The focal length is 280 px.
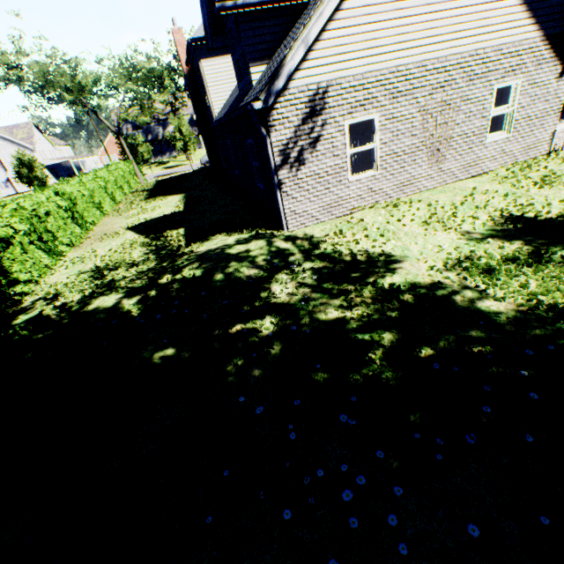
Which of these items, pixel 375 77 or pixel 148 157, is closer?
pixel 375 77

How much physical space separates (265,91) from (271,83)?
0.69 feet

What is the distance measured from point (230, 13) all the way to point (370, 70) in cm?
368

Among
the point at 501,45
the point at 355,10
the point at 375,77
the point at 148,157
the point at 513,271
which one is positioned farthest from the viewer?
the point at 148,157

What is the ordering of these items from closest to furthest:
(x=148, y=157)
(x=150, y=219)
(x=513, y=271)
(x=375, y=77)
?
(x=513, y=271) < (x=375, y=77) < (x=150, y=219) < (x=148, y=157)

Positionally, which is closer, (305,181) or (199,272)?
(199,272)

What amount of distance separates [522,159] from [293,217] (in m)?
8.69

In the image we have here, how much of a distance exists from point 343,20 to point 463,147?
17.6ft

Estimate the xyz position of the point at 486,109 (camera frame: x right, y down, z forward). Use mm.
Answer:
(6296, -5317, 8703)

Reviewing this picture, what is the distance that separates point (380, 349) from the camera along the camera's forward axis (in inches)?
158

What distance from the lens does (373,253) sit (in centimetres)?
637

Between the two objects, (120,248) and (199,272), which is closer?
(199,272)

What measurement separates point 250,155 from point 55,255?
29.2ft

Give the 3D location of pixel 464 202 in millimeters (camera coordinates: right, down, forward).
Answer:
(4896, -2135, 7551)

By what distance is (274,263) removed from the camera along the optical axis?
6.56 metres

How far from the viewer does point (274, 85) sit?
6.37 m

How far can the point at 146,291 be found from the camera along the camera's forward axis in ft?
21.9

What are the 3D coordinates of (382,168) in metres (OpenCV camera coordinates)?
(3.01, -3.41, 8.48)

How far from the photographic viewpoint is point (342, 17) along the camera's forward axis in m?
6.55

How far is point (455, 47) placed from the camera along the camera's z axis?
25.0ft

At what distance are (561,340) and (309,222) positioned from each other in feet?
20.3

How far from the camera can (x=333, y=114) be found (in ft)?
24.3

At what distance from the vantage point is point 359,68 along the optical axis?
281 inches
